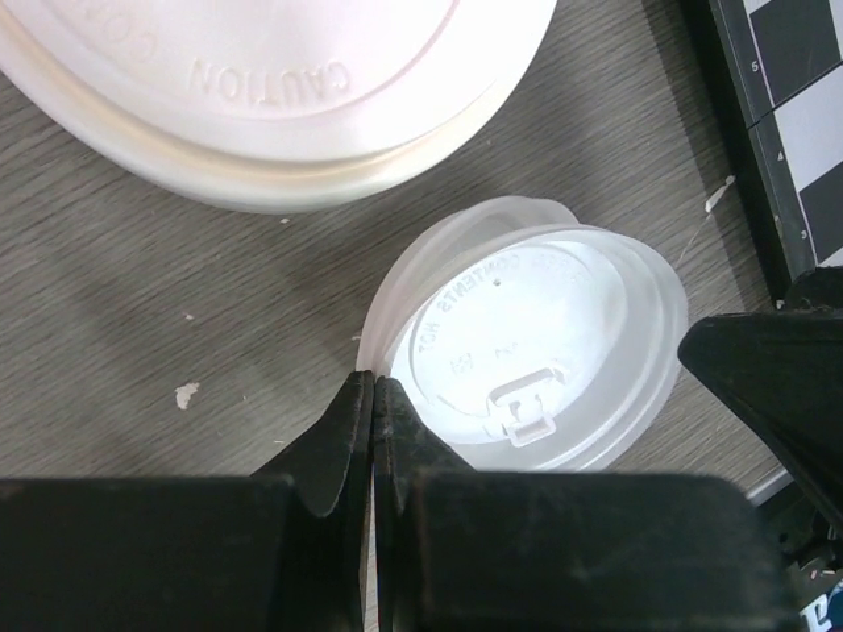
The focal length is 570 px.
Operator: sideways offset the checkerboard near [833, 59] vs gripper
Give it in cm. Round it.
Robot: 18 cm to the right
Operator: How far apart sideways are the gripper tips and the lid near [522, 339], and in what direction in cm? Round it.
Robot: 4 cm to the right
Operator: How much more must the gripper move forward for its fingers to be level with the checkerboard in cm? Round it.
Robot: approximately 13 cm
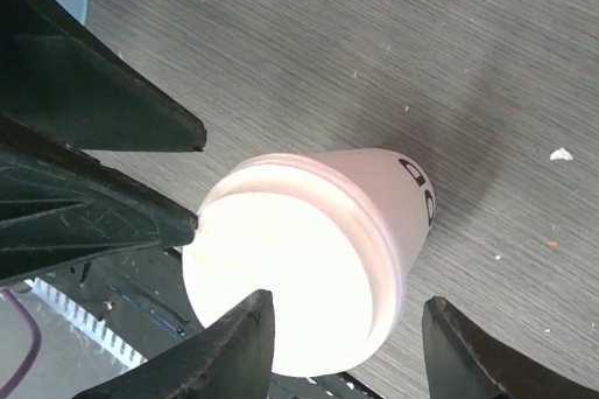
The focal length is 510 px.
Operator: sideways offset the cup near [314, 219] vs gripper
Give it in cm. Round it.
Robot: 1 cm to the left
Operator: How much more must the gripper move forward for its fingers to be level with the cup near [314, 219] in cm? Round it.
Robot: approximately 3 cm
